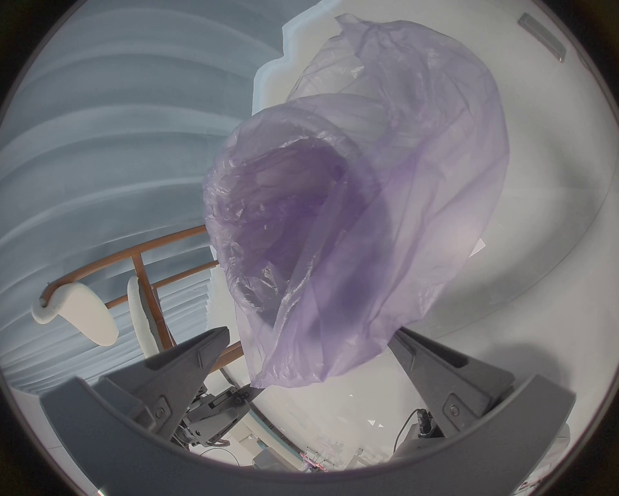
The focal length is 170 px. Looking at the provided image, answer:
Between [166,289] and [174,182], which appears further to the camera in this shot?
[166,289]

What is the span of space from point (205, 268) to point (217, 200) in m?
0.764

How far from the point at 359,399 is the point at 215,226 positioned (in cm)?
73.0

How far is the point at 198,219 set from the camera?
1.862 feet

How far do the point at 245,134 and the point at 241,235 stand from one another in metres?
0.116

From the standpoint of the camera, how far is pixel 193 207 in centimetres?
53.0

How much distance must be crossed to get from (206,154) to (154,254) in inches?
17.60

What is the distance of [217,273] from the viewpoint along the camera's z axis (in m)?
0.940

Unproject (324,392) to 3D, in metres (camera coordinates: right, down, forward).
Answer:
(0.071, 0.644, 0.612)

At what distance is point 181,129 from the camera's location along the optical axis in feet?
1.103

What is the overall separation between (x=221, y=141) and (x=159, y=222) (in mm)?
341

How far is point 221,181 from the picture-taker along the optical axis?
14.6cm

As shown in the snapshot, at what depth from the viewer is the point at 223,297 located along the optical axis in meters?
1.005

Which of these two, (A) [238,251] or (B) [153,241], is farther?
(B) [153,241]

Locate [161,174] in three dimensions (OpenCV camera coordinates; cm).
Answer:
(-41.1, -20.8, 34.8)

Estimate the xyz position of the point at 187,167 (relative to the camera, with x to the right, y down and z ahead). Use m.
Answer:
(-0.360, -0.242, 0.400)

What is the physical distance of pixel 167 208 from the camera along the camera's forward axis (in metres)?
0.458

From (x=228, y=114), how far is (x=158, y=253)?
1.915ft

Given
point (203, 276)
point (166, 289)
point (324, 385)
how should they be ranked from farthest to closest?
1. point (203, 276)
2. point (166, 289)
3. point (324, 385)

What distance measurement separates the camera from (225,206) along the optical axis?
0.167 meters

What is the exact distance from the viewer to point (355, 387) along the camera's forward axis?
0.482 m

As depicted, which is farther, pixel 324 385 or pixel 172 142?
pixel 324 385

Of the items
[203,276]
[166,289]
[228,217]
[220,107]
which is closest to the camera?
[228,217]
